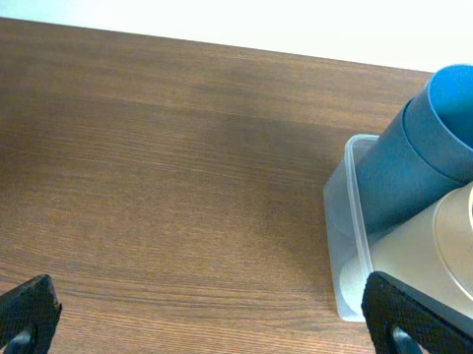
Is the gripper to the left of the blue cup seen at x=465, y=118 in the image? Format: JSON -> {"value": true}
